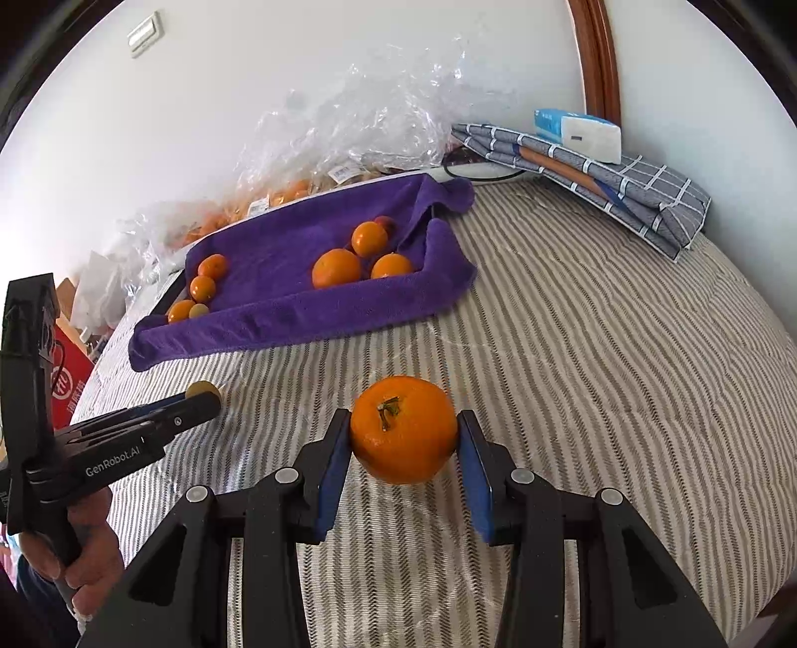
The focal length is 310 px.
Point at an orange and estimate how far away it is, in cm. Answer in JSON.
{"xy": [402, 426], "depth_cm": 10.1}
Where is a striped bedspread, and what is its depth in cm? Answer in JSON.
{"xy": [621, 368], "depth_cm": 14.9}
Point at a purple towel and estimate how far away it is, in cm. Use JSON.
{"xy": [267, 302], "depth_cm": 20.5}
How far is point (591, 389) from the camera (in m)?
0.146
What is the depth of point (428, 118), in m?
0.305
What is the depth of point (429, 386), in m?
0.115
